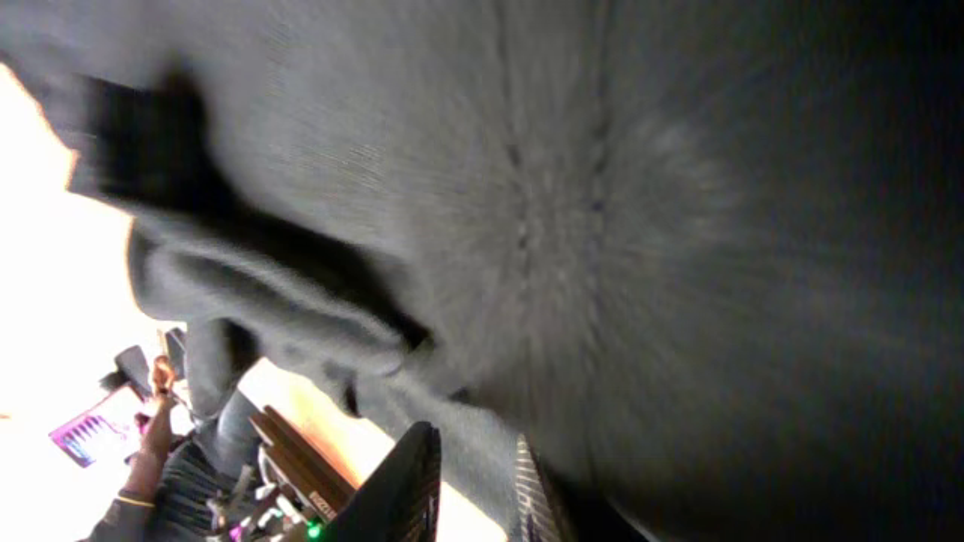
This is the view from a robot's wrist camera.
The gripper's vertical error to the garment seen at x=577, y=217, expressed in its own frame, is 4.9 cm up.
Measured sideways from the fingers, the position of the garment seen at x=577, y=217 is 1.4 cm to the right.
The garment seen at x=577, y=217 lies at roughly 6.9 cm from the camera.
